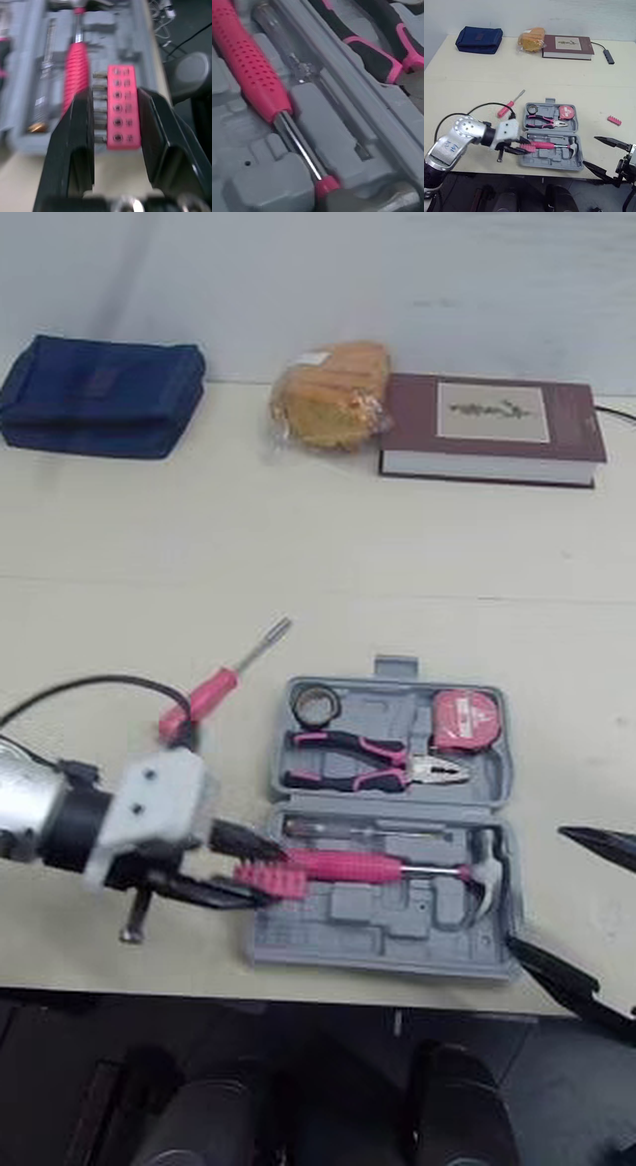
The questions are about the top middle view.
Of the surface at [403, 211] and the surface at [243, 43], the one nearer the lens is the surface at [403, 211].
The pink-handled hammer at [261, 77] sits 221 mm from the camera.
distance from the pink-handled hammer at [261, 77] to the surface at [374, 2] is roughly 113 mm
